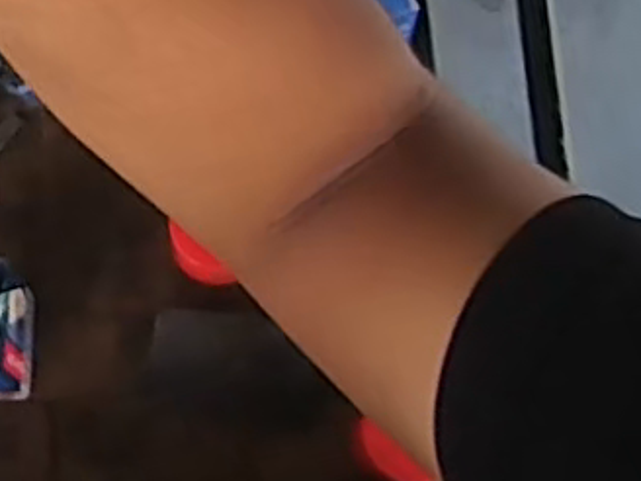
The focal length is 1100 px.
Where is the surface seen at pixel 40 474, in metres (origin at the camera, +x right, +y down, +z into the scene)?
(-0.190, 0.158, 0.722)

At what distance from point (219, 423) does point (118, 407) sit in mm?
71

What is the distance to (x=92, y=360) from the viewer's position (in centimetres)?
75.1

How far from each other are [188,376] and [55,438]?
0.100m

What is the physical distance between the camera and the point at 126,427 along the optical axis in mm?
743

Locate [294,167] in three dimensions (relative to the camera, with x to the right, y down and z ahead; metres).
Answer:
(-0.009, -0.022, 0.339)

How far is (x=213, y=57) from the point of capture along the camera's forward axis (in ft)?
0.991

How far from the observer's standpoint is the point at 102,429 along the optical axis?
0.737 m

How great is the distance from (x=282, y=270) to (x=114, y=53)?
0.093 m

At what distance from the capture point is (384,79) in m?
0.343

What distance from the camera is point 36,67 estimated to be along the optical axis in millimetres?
316

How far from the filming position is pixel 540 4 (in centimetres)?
82.5

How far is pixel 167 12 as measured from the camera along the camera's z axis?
0.967ft

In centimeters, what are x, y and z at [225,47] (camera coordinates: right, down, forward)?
(-2.6, -5.3, 30.1)

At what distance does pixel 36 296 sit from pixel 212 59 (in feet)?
1.636

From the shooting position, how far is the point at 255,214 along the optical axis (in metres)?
0.350
